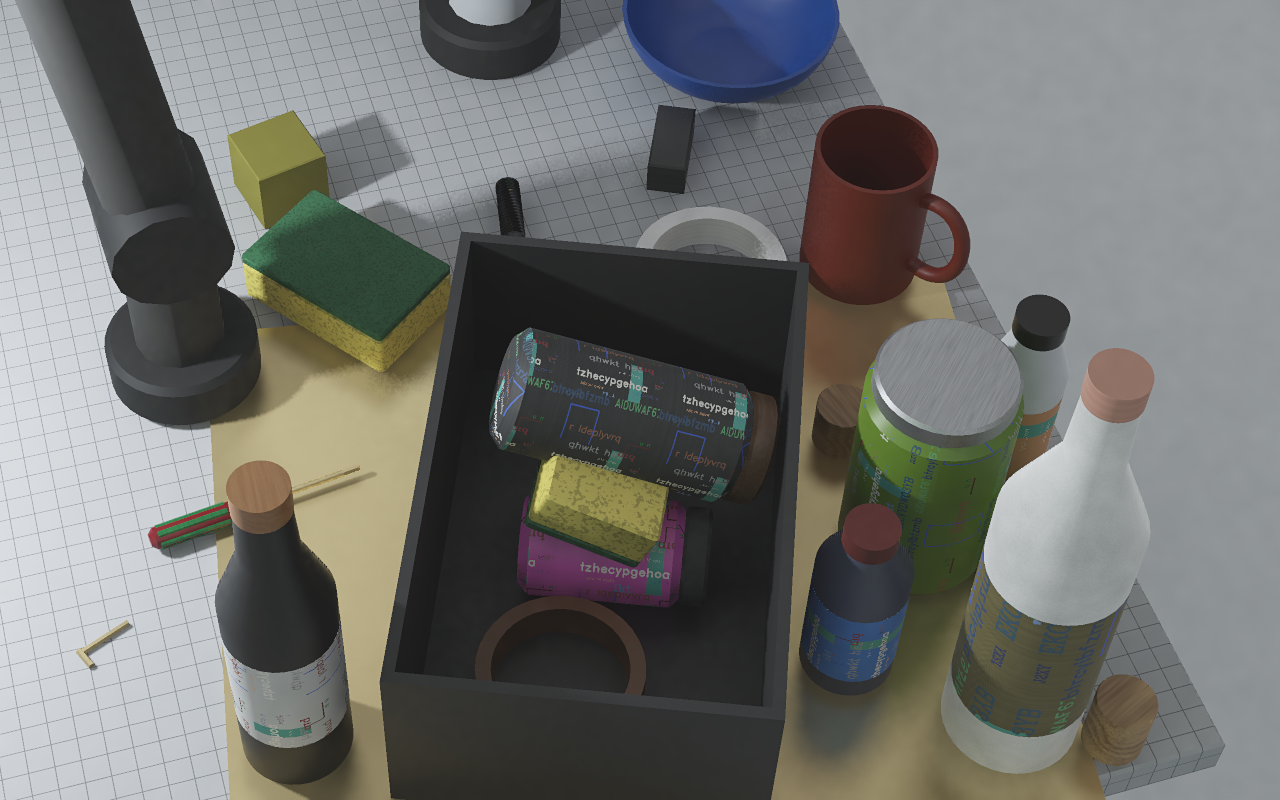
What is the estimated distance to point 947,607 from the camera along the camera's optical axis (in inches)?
51.25

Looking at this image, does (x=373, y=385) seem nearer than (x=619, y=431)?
No

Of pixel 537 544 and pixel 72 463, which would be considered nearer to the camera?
pixel 537 544

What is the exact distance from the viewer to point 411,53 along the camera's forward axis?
61.68 inches

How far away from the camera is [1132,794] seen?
2148 millimetres

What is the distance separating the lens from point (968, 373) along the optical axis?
1.210 m

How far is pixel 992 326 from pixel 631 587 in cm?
32.7

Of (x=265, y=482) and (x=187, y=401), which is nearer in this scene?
(x=265, y=482)

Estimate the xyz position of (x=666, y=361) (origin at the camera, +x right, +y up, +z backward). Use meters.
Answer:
(0.016, 0.023, -1.370)

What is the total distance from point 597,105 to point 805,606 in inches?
16.51

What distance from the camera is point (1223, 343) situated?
8.189ft

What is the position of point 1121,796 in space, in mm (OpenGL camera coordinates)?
(454, -374, -2147)

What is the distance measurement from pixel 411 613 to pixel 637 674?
138mm

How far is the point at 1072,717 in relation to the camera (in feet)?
3.950

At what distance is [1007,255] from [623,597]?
1.396 meters

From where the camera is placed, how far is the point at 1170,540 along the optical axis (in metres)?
2.331

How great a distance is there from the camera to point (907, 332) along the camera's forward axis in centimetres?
122.6
